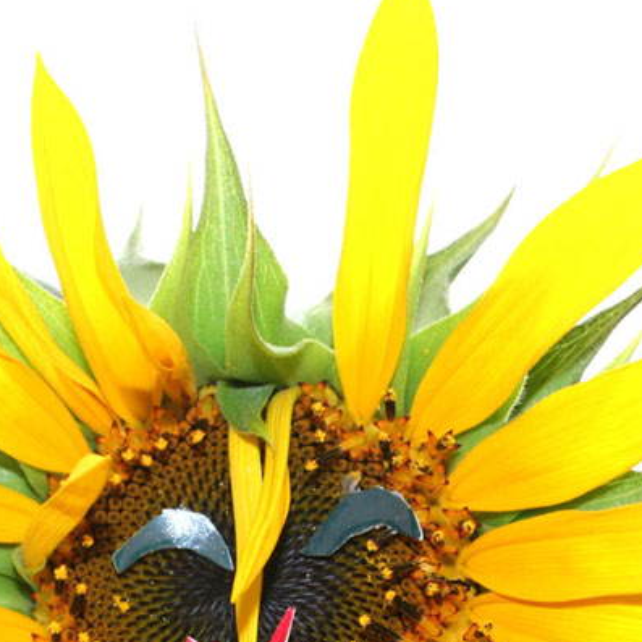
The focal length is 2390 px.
Give the depth of the flower center disc relative to the camera. Round it.
About 44 cm.
Looking at the picture, what's the actual width of the green sepal at x=233, y=285? Round it.
About 2 cm.
From the image, estimate how long the green sepal at x=233, y=285 really is. Round it.
About 5 cm.
Depth of the green sepal at x=233, y=285 from the viewer? Round it.
About 41 cm.
